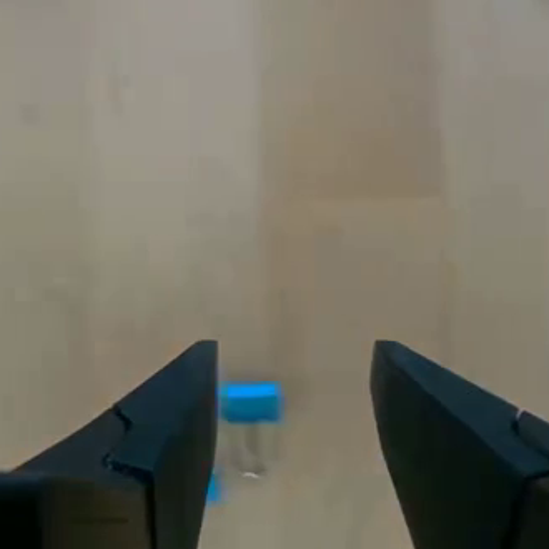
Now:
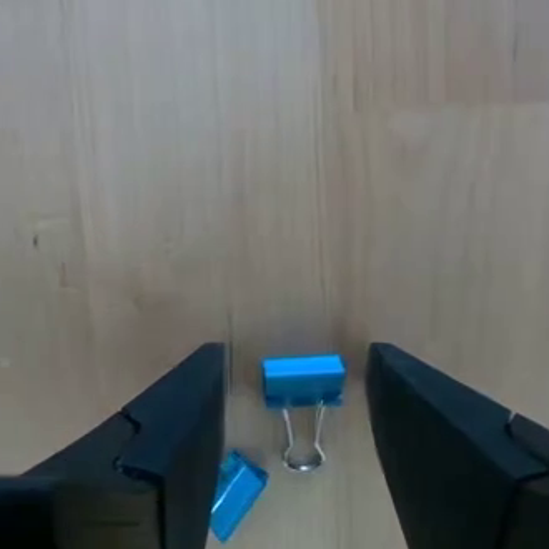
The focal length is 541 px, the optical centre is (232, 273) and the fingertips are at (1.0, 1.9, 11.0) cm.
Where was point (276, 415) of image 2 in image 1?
[231, 429]
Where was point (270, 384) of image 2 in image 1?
[226, 403]
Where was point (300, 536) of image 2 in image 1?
[252, 536]
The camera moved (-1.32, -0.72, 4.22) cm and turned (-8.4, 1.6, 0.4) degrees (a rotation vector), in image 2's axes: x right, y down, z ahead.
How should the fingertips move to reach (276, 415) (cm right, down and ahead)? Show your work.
Match in image 1: (231, 429)
Lens distortion: small
Corrected for the turn = (231, 429) rotated by (8.4, -1.6, -0.4) degrees = (217, 346)
Parallax in y = 346 - 415 = -69 px
Pixels from centre = 346 - 273 = 73 px
Depth = (focal length * move down - pixels from centre * move ahead) / parallax = (541 * (-0.72) - 73 * 4.22) / (-69) = (-389.52 - 308.06) / (-69) = -697.58 / (-69) = 10.1 cm
Right of the camera = (x - centre x) * depth / focal length = (276 - 232) * 10.1 / 541 = 0.8 cm
Down from the camera = (y - centre y) * depth / focal length = (415 - 273) * 10.1 / 541 = 2.7 cm
Offset = (right, down, depth) - fingertips = (0.8, 2.7, 10.1) - (1.0, 1.9, 11.0) = (-0.2, 0.8, -0.9) cm
If I closed now, would that point be between the fingertips? yes
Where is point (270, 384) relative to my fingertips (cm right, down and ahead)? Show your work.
Match in image 1: (226, 403)
Lens distortion: small
Corrected for the turn = (226, 403) rotated by (8.4, -1.6, -0.4) degrees = (212, 322)
Parallax in y = 322 - 384 = -62 px
Pixels from centre = 322 - 273 = 49 px
Depth = (focal length * move down - pixels from centre * move ahead) / parallax = (541 * (-0.72) - 49 * 4.22) / (-62) = (-389.52 - 206.78) / (-62) = -596.3 / (-62) = 9.6 cm
Right of the camera = (x - centre x) * depth / focal length = (270 - 232) * 9.6 / 541 = 0.7 cm
Down from the camera = (y - centre y) * depth / focal length = (384 - 273) * 9.6 / 541 = 2.0 cm
Offset = (right, down, depth) - fingertips = (0.7, 2.0, 9.6) - (1.0, 1.9, 11.0) = (-0.3, 0.1, -1.4) cm
If I closed now, would that point be between the fingertips? yes
